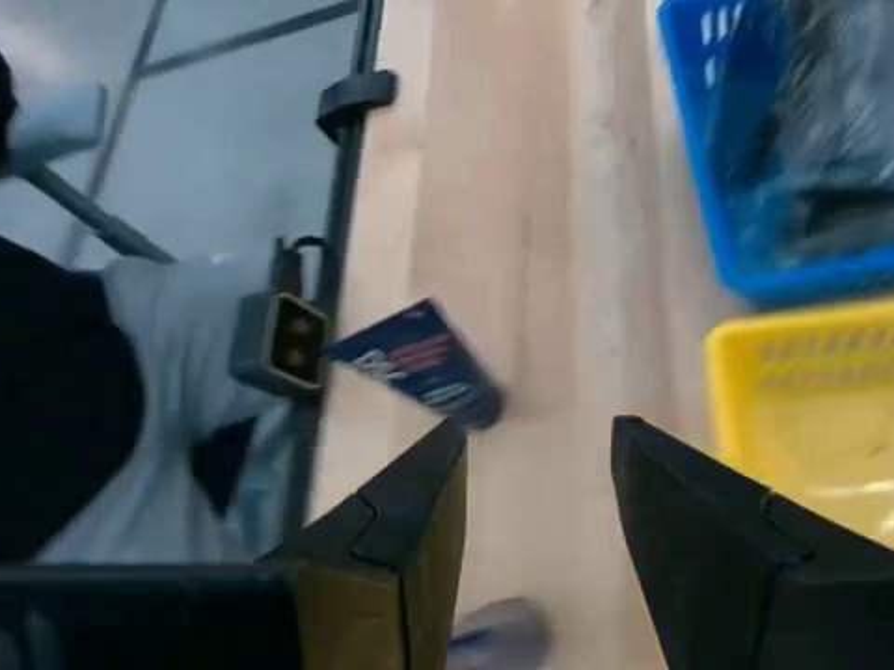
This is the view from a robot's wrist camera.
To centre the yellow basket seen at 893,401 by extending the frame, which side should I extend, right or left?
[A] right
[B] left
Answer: [A]
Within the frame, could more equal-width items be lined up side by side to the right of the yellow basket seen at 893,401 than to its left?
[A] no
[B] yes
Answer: [A]
